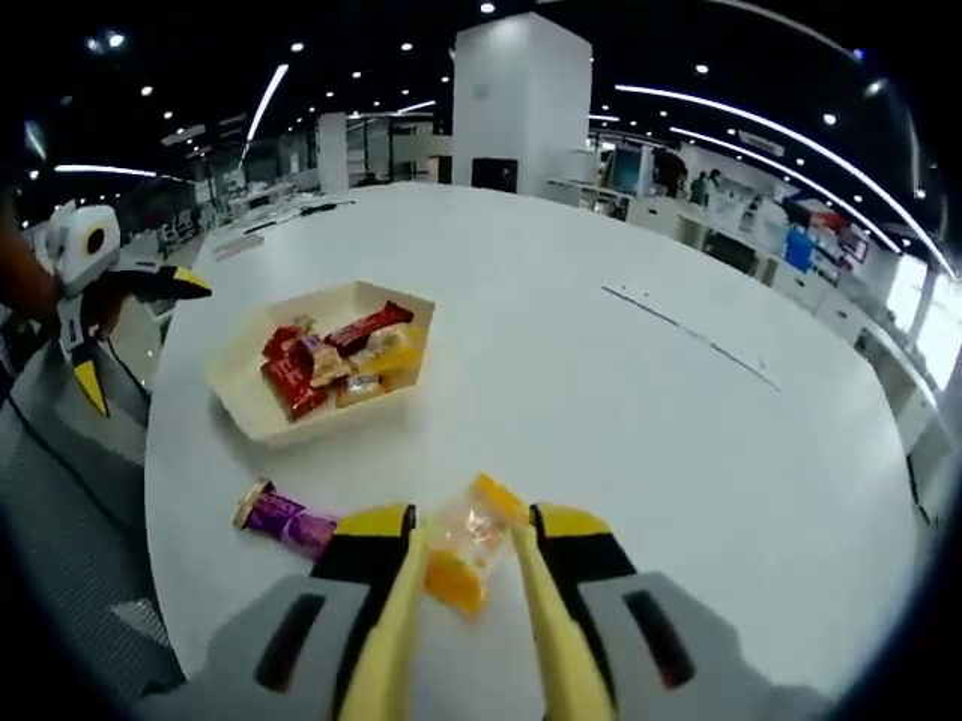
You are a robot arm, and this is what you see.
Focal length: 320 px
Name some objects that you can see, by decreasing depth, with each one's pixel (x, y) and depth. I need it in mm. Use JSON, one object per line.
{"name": "white square pillar", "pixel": [331, 128], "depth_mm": 4278}
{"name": "red candy bar", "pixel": [349, 340], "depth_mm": 264}
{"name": "red candy bar", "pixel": [280, 344], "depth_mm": 259}
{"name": "yellow wrapped candy", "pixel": [399, 347], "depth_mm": 232}
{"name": "cream paper tray", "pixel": [233, 373], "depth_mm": 230}
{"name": "red candy bar", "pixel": [290, 380], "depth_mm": 221}
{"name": "orange wrapped candy", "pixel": [353, 389], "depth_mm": 219}
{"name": "purple candy bar", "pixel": [262, 509], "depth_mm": 141}

